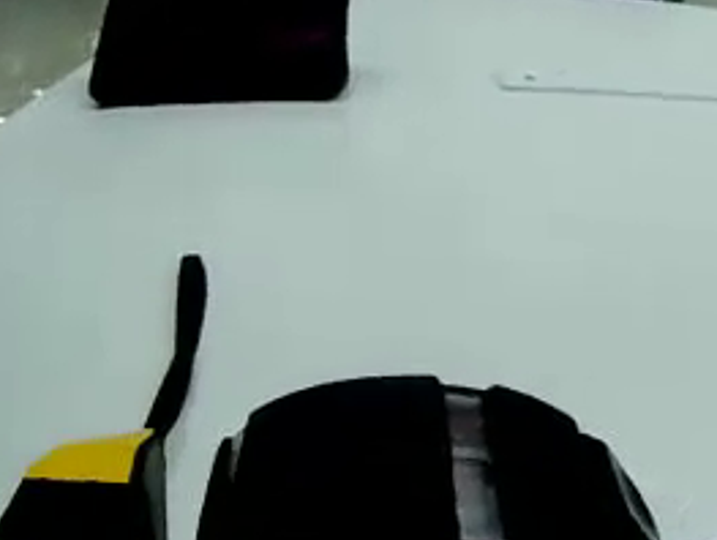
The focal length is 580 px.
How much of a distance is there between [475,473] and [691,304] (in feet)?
0.666

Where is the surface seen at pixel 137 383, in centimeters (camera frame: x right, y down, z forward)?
(-8.8, 4.5, 21.2)

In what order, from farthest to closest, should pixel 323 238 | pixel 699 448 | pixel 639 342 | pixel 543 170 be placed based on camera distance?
pixel 543 170 > pixel 323 238 > pixel 639 342 > pixel 699 448

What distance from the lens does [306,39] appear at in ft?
1.466

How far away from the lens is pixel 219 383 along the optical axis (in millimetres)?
212

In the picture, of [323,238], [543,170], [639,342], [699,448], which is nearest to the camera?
[699,448]

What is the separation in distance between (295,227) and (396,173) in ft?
0.271

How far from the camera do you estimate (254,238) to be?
0.956ft

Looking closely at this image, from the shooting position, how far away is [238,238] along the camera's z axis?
0.959 ft

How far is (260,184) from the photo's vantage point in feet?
1.111

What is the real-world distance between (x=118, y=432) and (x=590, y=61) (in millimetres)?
568

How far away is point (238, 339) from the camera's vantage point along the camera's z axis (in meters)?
0.232

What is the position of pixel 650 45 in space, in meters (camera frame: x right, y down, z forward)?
(0.370, -0.290, 0.635)

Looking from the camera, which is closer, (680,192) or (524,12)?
(680,192)

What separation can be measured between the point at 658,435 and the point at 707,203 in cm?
19.2

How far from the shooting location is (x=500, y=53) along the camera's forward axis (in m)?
0.571

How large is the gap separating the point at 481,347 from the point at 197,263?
0.133 m

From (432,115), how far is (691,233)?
8.52 inches

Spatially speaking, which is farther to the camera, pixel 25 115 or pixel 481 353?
pixel 25 115

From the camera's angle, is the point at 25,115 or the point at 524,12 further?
the point at 524,12

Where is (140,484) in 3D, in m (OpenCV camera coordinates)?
(-0.040, 0.037, 0.091)

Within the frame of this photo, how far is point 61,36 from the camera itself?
3.512 metres

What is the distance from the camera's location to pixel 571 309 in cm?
23.6
